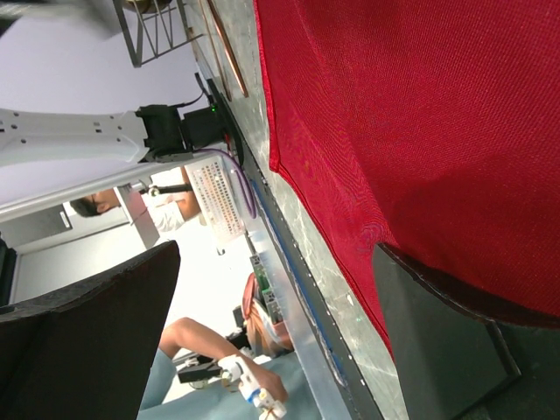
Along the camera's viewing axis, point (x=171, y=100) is 834 mm out.
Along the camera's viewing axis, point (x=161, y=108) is 529 mm out.
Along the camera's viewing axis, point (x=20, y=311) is 76 mm out.
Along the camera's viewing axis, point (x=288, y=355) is 1100 mm out.
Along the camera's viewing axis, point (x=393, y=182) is 121 mm out.
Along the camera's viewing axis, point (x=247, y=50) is 281 mm out.
